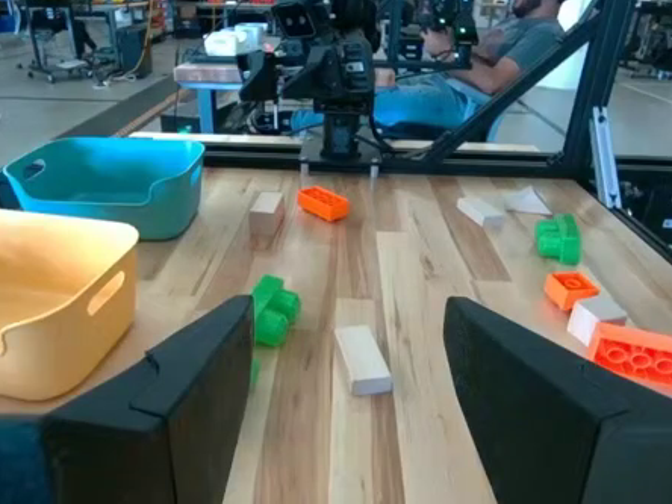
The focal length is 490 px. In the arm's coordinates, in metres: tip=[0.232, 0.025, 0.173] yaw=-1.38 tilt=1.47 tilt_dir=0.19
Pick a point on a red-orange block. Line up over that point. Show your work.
Red-orange block: at (571, 286)
Where the gripper would land: below the picture
Error right in the picture ≈ 0.224 m
Error up in the picture ≈ 0.289 m
Picture right, in the arm's axes = (cos(yaw), sin(yaw)) = (cos(-1.38), sin(-1.38)) = (0.190, -0.982)
Picture up, in the arm's axes = (-sin(yaw), cos(yaw)) = (0.982, 0.190)
Move = error right × picture right + error up × picture up = 0.224 × (0.190, -0.982) + 0.289 × (0.982, 0.190) = (0.326, -0.165) m
Target = tip + move = (0.232, 0.025) + (0.326, -0.165) = (0.558, -0.140) m
Length of the move = √(0.326² + (-0.165)²) = 0.365 m
Lined up to begin with (within 0.02 m)? 0.365 ≥ 0.02, so no
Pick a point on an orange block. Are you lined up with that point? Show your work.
Orange block: at (651, 357)
Where the gripper would land: below the picture
Error right in the picture ≈ 0.242 m
Error up in the picture ≈ 0.196 m
Picture right, in the arm's axes = (cos(yaw), sin(yaw)) = (cos(-1.38), sin(-1.38)) = (0.190, -0.982)
Picture up, in the arm's axes = (-sin(yaw), cos(yaw)) = (0.982, 0.190)
Move = error right × picture right + error up × picture up = 0.242 × (0.190, -0.982) + 0.196 × (0.982, 0.190) = (0.238, -0.200) m
Target = tip + move = (0.232, 0.025) + (0.238, -0.200) = (0.470, -0.175) m
Length of the move = √(0.238² + (-0.200)²) = 0.311 m
Lined up (within 0.02 m)? 0.311 ≥ 0.02, so no
